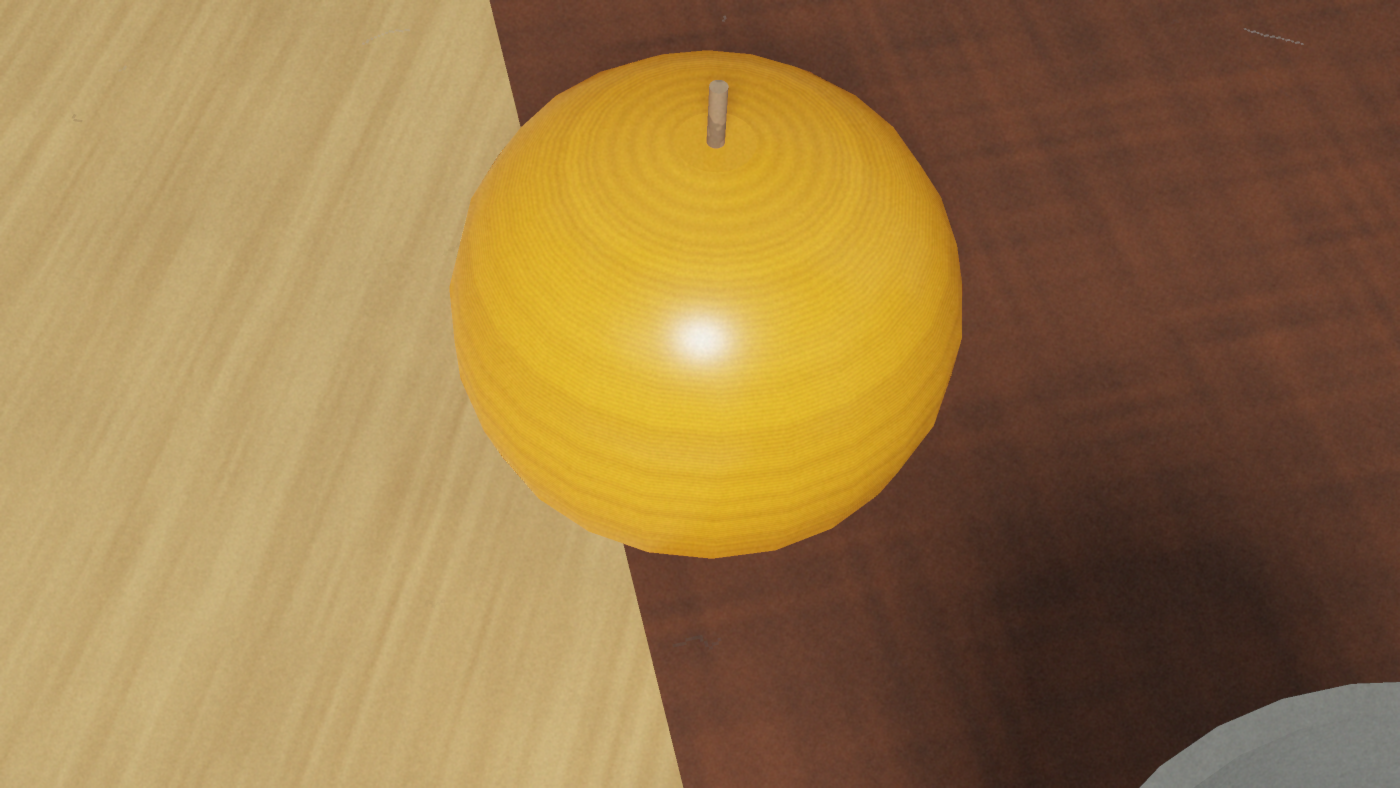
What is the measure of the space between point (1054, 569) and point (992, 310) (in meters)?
0.054

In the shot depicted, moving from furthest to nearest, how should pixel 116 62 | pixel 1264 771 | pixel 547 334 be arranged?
pixel 116 62, pixel 547 334, pixel 1264 771

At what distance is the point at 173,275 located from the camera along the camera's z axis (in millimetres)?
290

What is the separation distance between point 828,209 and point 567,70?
0.126 meters

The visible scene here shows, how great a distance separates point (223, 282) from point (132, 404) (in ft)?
0.096

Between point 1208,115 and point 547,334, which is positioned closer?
point 547,334

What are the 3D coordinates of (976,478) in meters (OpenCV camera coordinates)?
(0.047, 0.014, 0.270)

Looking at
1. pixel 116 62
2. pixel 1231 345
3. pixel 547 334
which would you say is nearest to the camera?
pixel 547 334

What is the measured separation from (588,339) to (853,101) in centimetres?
5.6

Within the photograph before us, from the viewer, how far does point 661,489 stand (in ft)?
0.711

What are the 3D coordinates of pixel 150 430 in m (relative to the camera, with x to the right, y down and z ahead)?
(-0.094, 0.006, 0.271)

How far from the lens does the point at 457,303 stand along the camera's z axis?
0.231 metres

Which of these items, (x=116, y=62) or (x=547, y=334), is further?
(x=116, y=62)

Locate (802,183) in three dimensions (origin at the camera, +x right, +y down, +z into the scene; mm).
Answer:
(14, -28, 213)

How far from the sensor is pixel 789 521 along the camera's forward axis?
22.5 centimetres

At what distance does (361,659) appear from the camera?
248mm

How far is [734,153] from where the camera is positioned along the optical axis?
21.4 centimetres

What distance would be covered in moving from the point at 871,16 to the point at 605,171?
14.0cm

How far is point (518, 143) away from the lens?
0.229 meters

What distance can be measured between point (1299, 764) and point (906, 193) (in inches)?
4.02

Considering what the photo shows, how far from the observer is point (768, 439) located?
0.212 m

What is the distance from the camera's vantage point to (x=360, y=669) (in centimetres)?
24.7
